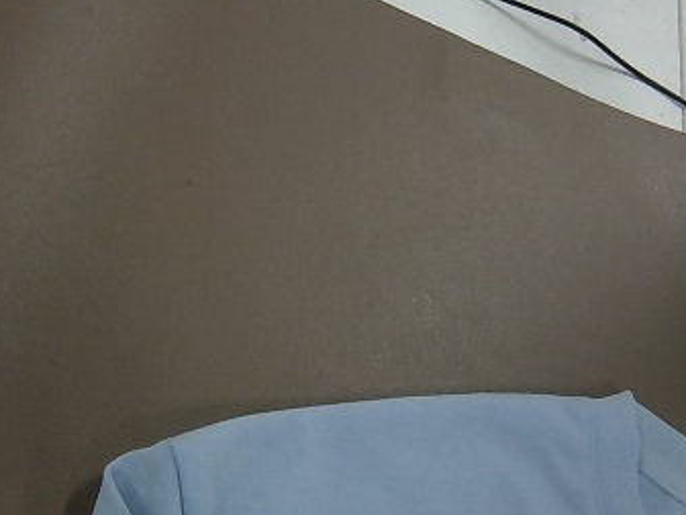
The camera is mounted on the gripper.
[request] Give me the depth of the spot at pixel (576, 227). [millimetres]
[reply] 363 millimetres.
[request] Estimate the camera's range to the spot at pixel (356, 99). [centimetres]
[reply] 34.7 centimetres.
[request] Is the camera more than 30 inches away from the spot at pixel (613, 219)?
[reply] No.
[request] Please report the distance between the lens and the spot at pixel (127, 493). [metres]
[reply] 0.249 metres.
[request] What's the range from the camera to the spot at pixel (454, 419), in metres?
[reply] 0.302 metres.
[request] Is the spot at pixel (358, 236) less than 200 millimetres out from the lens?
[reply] No.
